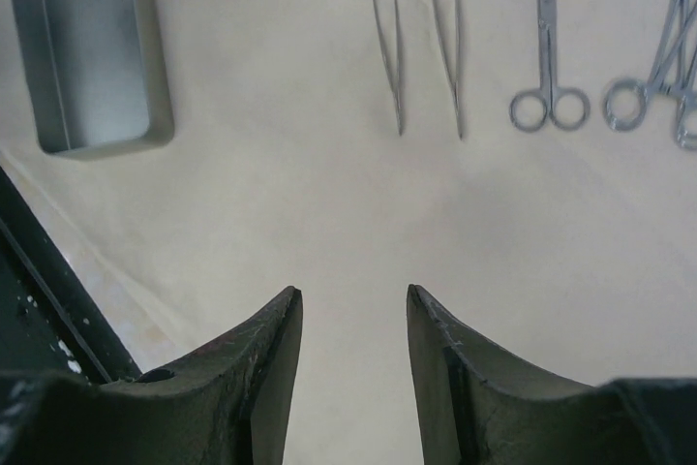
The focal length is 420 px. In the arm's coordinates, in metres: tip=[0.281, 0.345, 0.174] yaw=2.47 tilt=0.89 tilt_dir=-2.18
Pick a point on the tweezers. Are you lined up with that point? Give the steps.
Tweezers: at (397, 76)
Going straight down, the gripper lands at: (372, 267)
Gap right in the picture ≈ 0.017 m
Gap up in the picture ≈ 0.135 m
Picture right, in the arm's axes = (cos(yaw), sin(yaw)) = (cos(2.47), sin(2.47)) = (-0.783, 0.622)
Picture up, in the arm's axes = (-sin(yaw), cos(yaw)) = (-0.622, -0.783)
Move = gap right * picture right + gap up * picture up = 0.017 * (-0.783, 0.622) + 0.135 * (-0.622, -0.783) = (-0.097, -0.095) m
New position = tip + move = (0.281, 0.345) + (-0.097, -0.095) = (0.184, 0.250) m
Distance to move = sqrt((-0.097)^2 + (-0.095)^2) = 0.136 m
Lined up (within 0.02 m)? 0.136 >= 0.02, so no
